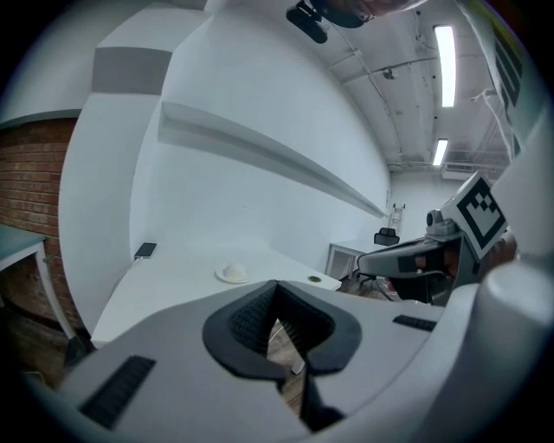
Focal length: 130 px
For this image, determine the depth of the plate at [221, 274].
The depth is 1.5 ft.
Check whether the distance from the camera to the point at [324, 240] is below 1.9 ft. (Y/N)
N
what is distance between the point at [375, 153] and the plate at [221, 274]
approx 10.6 ft
